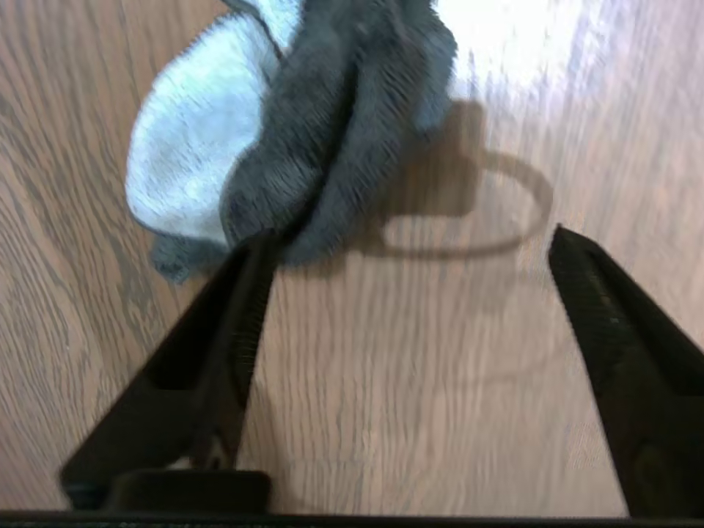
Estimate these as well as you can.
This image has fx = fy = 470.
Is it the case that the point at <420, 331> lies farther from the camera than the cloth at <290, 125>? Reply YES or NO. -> YES.
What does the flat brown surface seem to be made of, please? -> Wood or a wood-look material
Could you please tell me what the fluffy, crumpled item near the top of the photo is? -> A cloth or small towel
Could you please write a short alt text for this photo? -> A crumpled grey and pale blue cloth lies on a wood-grain surface near two black gripper fingers.
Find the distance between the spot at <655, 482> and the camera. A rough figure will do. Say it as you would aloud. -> Eight centimetres.
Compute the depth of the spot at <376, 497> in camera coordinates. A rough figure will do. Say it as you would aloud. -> Thirty-six centimetres.
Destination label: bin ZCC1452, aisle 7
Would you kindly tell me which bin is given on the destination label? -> The bin on the label is ZCC1452.
